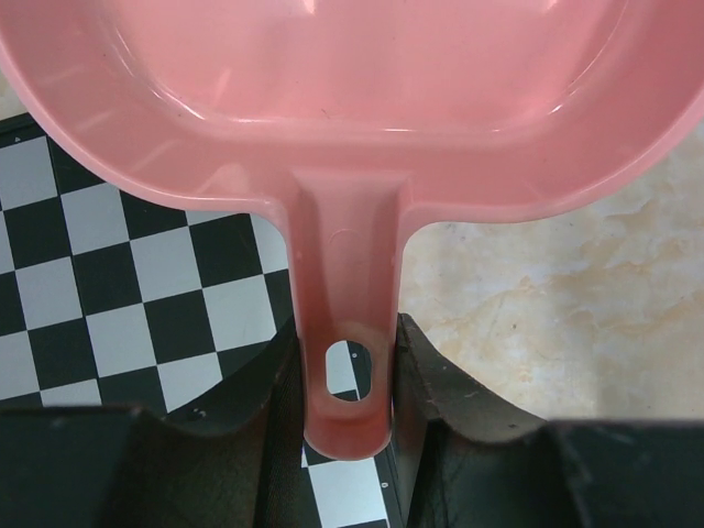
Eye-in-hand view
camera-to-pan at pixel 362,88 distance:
115 mm.
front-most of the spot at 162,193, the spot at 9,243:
The spot at 162,193.
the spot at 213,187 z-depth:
103 mm.
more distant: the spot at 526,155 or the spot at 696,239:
The spot at 696,239.
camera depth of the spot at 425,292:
270 mm.
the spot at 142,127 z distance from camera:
112 mm.
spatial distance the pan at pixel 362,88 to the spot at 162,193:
53 mm.
